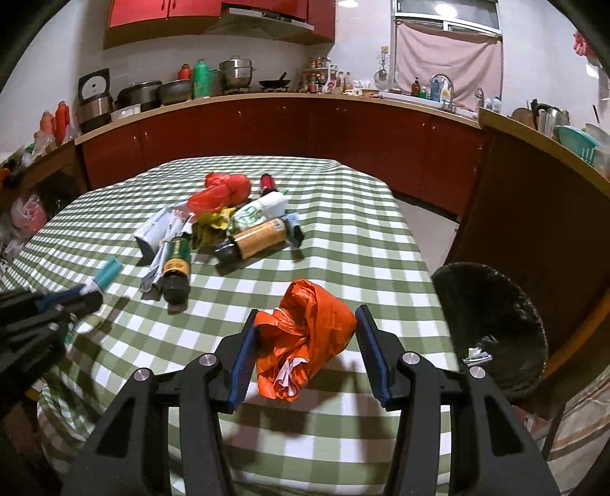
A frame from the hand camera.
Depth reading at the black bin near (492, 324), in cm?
29.6
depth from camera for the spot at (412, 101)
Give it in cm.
163.0
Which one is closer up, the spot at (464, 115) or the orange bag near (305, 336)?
orange bag near (305, 336)
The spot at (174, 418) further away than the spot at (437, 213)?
no
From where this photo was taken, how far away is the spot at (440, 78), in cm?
135.8
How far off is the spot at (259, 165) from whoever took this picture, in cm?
50.2
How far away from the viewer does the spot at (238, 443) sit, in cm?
9.2
